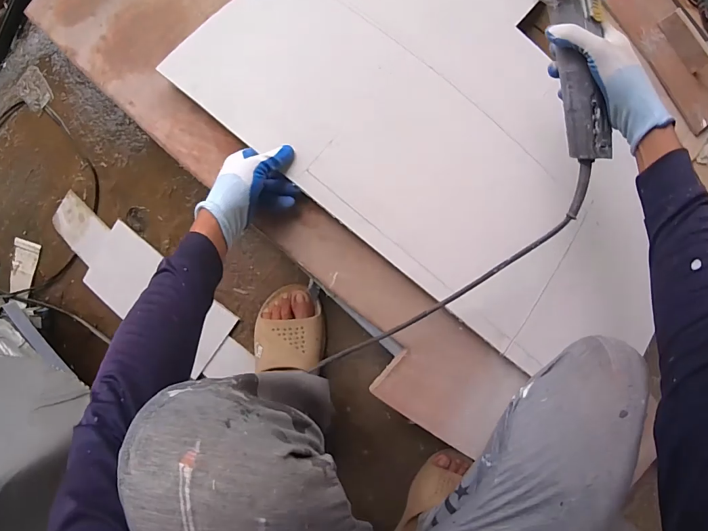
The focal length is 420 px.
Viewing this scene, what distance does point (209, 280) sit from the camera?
0.431 m

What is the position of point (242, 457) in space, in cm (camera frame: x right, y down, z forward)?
(-5.7, 9.9, 19.1)

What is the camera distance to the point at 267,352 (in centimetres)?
64.7

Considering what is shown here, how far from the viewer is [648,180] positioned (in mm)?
316

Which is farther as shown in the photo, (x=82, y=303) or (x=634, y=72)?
(x=82, y=303)

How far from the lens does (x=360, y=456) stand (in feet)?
2.347

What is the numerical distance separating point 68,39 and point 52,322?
0.560m

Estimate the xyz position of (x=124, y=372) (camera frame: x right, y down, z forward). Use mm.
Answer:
(-190, 92, 301)

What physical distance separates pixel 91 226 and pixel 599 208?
914mm

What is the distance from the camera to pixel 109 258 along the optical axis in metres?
0.666

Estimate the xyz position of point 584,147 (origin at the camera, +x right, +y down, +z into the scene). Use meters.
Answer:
(0.242, -0.120, 0.375)

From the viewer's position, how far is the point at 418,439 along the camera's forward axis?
72.6 cm

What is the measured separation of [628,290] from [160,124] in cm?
83.0

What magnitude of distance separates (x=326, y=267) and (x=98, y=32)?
0.590 m

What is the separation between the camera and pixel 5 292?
2.198 feet

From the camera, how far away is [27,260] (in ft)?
2.198

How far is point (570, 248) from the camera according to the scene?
0.601 m

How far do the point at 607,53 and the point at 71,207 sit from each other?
0.867m

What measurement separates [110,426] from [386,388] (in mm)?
420
